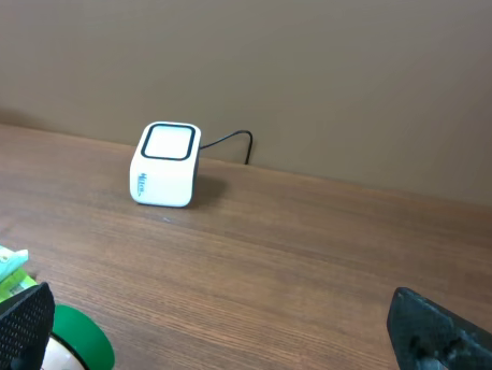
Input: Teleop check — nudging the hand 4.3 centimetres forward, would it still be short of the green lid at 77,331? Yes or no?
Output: Yes.
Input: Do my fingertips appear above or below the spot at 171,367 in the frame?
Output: Above.
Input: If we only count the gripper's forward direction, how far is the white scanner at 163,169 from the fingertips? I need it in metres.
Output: 0.367
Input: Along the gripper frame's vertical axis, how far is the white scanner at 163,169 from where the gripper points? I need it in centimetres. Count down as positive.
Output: 12.0
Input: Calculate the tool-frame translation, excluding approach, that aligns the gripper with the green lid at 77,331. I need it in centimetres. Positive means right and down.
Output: [-9.5, 11.8]
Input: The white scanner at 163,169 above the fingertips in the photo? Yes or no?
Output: Yes.
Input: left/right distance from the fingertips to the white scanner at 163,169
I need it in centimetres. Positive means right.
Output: -8.1
